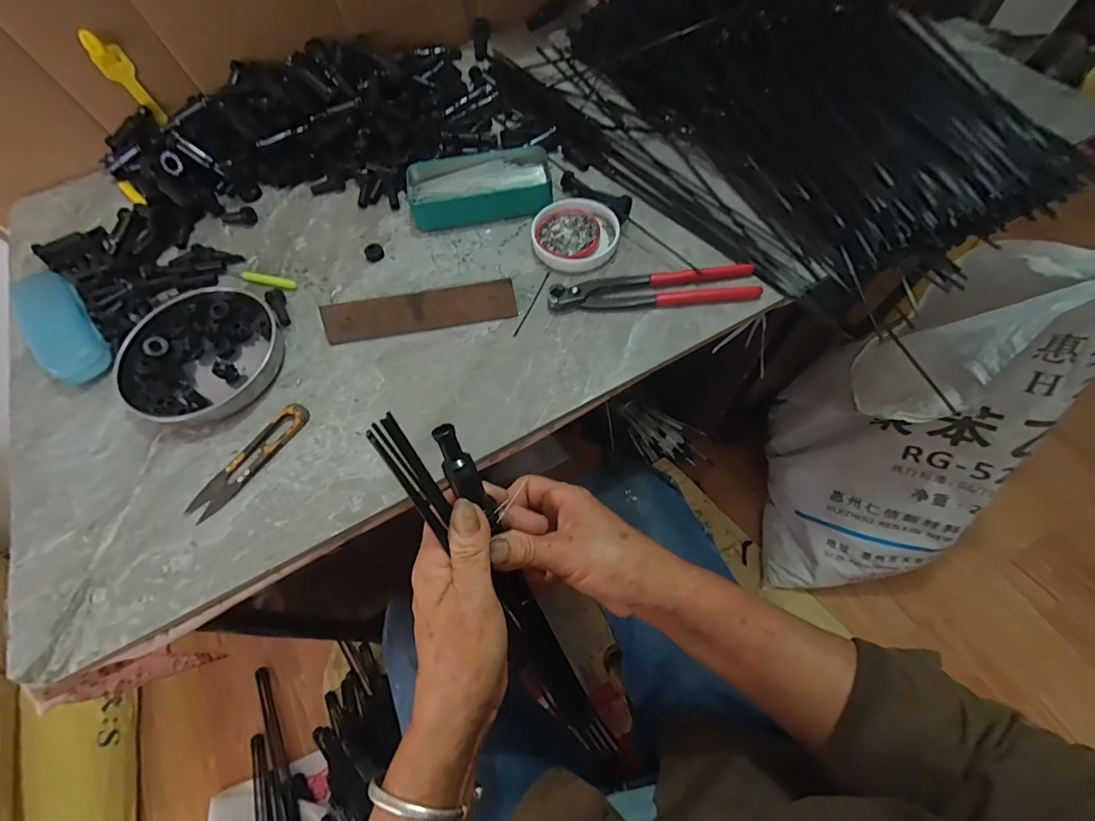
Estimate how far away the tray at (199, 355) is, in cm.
43.3
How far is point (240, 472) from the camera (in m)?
0.392
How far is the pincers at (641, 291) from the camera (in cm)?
45.1
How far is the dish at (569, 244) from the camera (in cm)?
48.8
